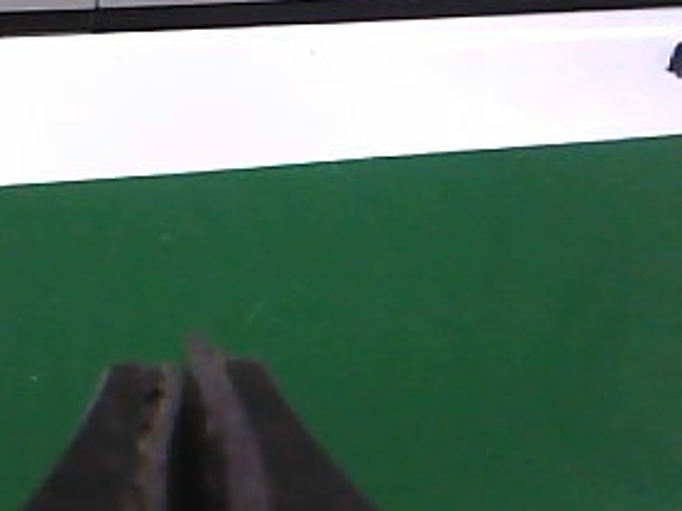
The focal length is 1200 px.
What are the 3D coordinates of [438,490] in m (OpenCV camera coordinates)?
(0.025, 0.061, 0.327)

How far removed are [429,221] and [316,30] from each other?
0.218m

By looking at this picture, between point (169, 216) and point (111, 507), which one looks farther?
point (169, 216)

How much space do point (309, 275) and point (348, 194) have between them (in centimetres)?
4.1

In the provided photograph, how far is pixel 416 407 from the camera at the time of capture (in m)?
0.346

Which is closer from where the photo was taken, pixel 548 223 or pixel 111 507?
pixel 111 507

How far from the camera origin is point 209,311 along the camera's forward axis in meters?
0.359

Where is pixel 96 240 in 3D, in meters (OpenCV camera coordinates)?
(-0.077, -0.004, 0.372)

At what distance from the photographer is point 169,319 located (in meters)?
0.354

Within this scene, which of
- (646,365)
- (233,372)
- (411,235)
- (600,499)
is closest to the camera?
(233,372)

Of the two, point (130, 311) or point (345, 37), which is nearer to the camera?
point (130, 311)

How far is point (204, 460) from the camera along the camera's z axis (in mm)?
111

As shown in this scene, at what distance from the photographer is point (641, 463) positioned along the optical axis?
1.130 ft

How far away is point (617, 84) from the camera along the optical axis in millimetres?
594

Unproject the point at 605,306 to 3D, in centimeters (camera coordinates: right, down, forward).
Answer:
(8.0, 1.5, 38.6)

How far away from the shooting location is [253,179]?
1.326 feet

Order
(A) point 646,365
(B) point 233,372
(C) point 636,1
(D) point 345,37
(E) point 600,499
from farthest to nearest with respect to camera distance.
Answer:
(C) point 636,1 > (D) point 345,37 > (A) point 646,365 > (E) point 600,499 > (B) point 233,372

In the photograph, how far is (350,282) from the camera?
1.234 ft

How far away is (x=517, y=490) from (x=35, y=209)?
16.9 cm

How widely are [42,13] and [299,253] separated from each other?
251 millimetres

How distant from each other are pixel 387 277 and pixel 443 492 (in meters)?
0.078

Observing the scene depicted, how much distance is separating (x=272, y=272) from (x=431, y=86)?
22.4cm

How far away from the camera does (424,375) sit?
0.354 m
